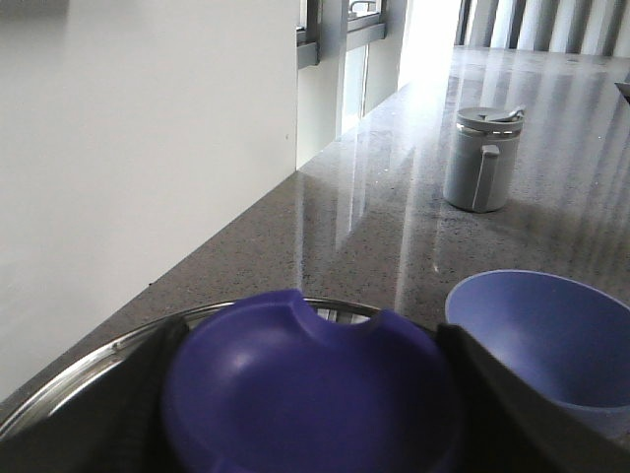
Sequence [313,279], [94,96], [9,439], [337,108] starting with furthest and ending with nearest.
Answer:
[337,108] → [313,279] → [94,96] → [9,439]

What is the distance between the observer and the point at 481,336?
402mm

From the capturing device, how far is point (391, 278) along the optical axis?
0.51 m

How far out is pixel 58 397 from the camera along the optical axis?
223 millimetres

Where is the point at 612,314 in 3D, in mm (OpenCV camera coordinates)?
(213, 70, 352)

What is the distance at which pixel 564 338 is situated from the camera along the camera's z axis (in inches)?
15.12

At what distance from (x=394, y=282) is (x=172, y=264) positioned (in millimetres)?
230

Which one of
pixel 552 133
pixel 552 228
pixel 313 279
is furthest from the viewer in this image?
pixel 552 133

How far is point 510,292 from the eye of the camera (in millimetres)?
409

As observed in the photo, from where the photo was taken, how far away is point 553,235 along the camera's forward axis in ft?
1.96

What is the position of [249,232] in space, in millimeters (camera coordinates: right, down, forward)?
(-79, 18, 580)

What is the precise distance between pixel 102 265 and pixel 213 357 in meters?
0.35

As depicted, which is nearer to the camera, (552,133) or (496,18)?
(552,133)

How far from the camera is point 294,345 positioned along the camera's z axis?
0.10 metres

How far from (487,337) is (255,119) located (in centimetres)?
36.7

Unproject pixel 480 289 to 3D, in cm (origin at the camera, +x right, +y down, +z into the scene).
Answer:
(13.8, 6.1, 40.7)

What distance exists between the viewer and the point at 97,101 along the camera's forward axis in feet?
1.20

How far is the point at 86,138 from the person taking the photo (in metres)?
0.36

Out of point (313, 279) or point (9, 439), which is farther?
point (313, 279)

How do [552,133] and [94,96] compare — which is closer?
[94,96]

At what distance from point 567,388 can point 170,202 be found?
377 mm

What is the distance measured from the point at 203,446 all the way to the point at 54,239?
33.0 centimetres

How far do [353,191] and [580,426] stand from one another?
63.2cm
